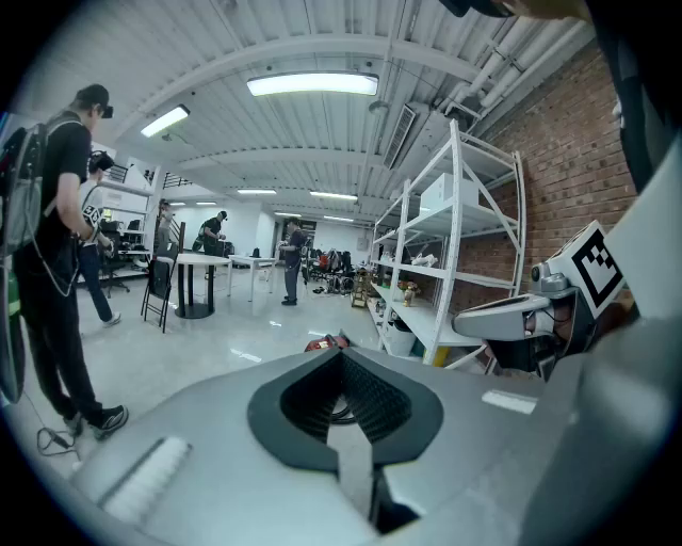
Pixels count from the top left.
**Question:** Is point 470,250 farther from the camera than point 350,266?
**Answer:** No

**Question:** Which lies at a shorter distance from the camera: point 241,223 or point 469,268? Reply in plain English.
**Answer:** Point 469,268 is closer.

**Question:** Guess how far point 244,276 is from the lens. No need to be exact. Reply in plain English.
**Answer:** Estimated at 15 ft.

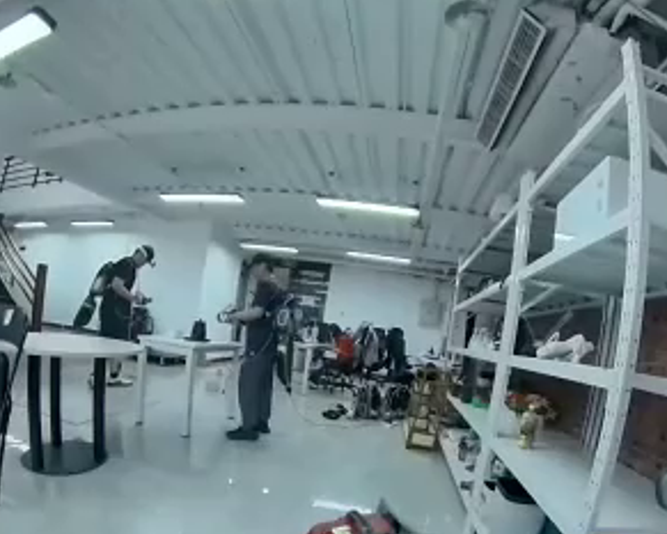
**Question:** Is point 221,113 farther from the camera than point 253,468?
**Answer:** Yes

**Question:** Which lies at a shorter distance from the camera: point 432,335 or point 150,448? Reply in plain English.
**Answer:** Point 150,448 is closer.

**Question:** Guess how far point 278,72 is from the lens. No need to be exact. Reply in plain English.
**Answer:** Estimated at 9 ft.

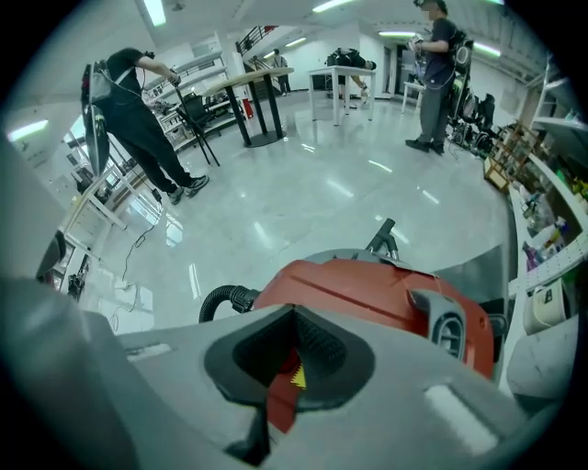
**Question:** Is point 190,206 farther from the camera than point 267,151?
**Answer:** No

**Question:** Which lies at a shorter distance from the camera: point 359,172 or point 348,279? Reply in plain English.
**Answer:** Point 348,279 is closer.

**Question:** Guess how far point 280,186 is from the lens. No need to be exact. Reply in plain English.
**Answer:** Estimated at 3 ft.

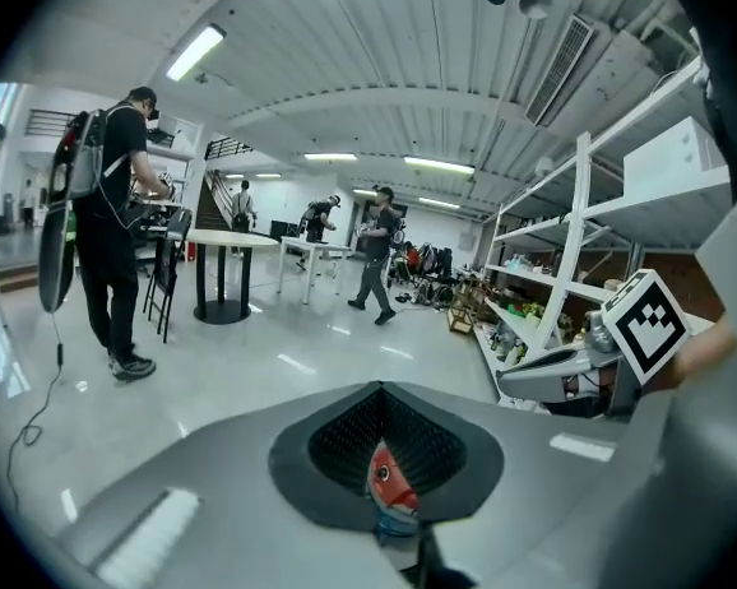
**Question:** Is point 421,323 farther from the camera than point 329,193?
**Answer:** No

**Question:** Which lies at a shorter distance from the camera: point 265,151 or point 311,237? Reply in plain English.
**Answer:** Point 311,237 is closer.

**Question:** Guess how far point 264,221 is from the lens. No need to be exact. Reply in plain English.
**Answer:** Estimated at 19 ft.

